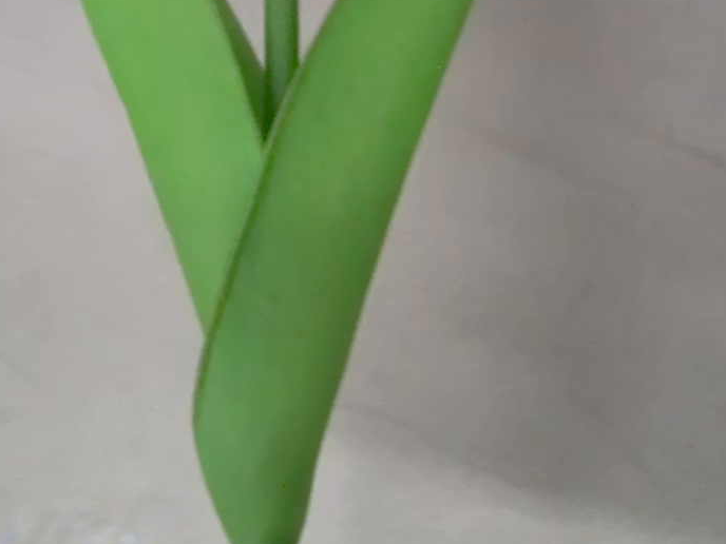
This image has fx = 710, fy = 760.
* **the leaves at (317, 245) camera distance (centimeters):** 8.4
* **pixel (49, 254) camera distance (centimeters):** 16.9
* **pixel (632, 134) camera distance (centimeters):** 15.7
